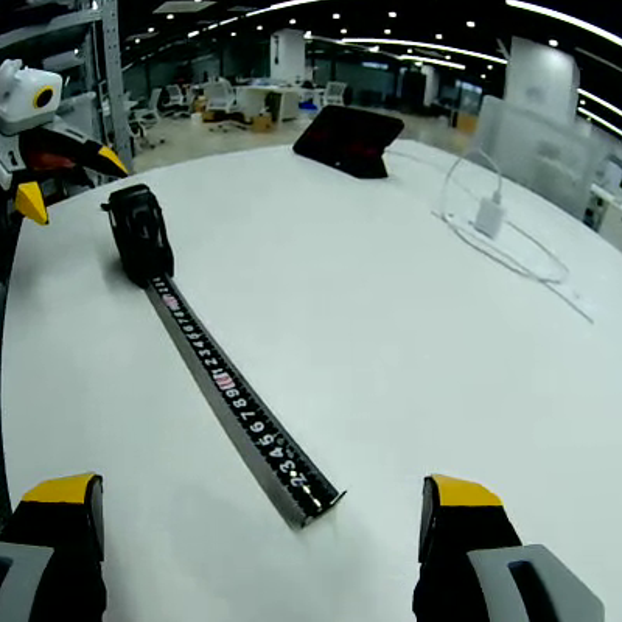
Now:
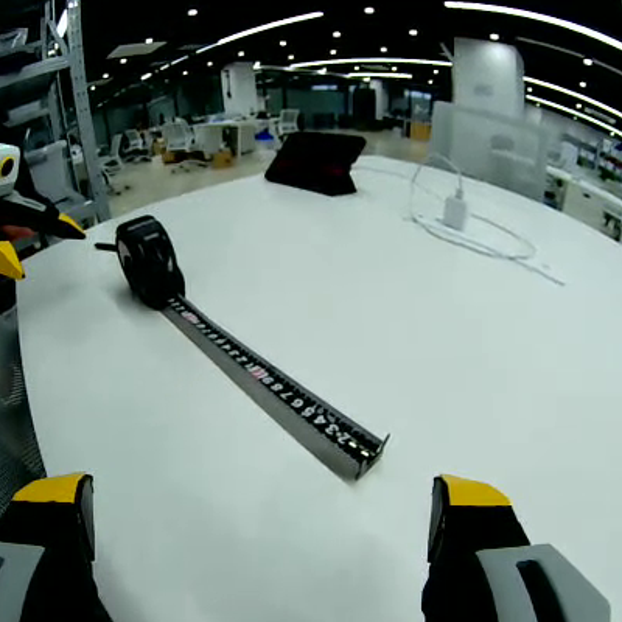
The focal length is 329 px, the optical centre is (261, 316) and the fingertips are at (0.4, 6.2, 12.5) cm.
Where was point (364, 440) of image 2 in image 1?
[319, 487]
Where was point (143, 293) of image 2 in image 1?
[127, 268]
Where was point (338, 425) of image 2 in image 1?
[295, 462]
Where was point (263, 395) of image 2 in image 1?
[224, 411]
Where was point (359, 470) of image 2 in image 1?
[305, 520]
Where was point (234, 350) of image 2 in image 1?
[205, 349]
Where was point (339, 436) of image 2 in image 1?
[294, 476]
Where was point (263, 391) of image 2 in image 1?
[224, 405]
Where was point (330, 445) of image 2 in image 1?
[280, 486]
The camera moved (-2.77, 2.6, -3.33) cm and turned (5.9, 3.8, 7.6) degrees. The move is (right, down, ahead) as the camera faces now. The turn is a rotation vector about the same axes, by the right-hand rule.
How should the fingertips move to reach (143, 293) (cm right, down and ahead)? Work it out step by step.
In image 1: (127, 268)
Lens distortion: small
Without the rotation = (127, 268) rotated by (-5.9, -3.8, -7.6) degrees = (99, 321)
Disparity in x = 99 − 143 = -44 px
Pixels from centre = 99 − 261 = -162 px
Depth = (focal length × move right − pixels from centre × move ahead) / disparity = (329 × (-2.77) − (-162) × (-3.33)) / (-44) = (-911.33 − 539.46) / (-44) = -1450.79 / (-44) = 33.0 cm
Right of the camera ≈ -12.4 cm
Down from the camera ≈ -2.4 cm
Offset = (right, down, depth) − fingertips = (-12.4, -2.4, 33.0) − (0.4, 6.2, 12.5) = (-12.8, -8.6, 20.5) cm
Between the fingers? no
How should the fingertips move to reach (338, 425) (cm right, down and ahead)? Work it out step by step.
In image 1: (295, 462)
Lens distortion: small
Without the rotation = (295, 462) rotated by (-5.9, -3.8, -7.6) degrees = (296, 499)
Disparity in y = 499 − 425 = 74 px
Pixels from centre = 499 − 316 = 183 px
Depth = (focal length × move down − pixels from centre × move ahead) / disparity = (329 × 2.6 − 183 × (-3.33)) / 74 = (855.4 − (-609.39)) / 74 = 1464.79 / 74 = 19.8 cm
Right of the camera ≈ 4.8 cm
Down from the camera ≈ 6.9 cm
Offset = (right, down, depth) − fingertips = (4.8, 6.9, 19.8) − (0.4, 6.2, 12.5) = (4.4, 0.7, 7.3) cm
Between the fingers? no
